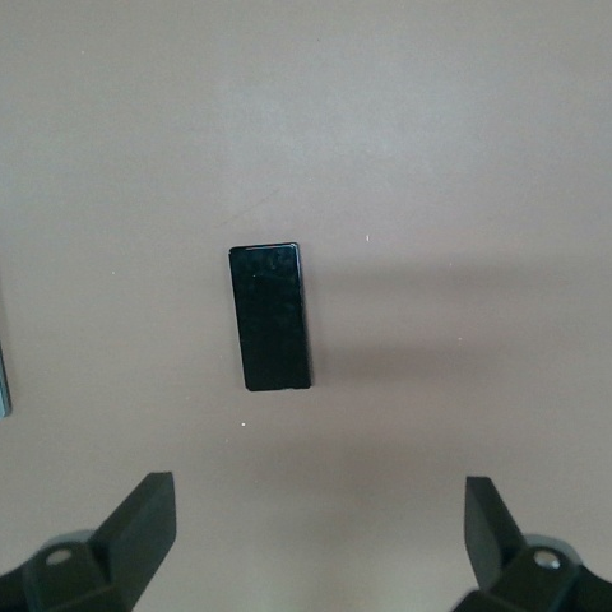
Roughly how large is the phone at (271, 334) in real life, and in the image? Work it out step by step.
Real span ~ 15.6 cm
Opposite edges: (263, 245), (277, 390)
Span in the image = sqrt((277 - 263)**2 + (390 - 245)**2) = 146 px
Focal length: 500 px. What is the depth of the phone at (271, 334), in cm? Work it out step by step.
Distance from the camera = focal length * real span / span in the image = 500 * 15.6 / 146 = 53.4 cm
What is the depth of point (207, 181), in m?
0.500
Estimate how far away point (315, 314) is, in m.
0.527
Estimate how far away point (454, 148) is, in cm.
48.4
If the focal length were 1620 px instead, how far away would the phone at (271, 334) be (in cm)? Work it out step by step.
Distance from the camera = focal length * real span / span in the image = 1620 * 15.6 / 146 = 173.1 cm
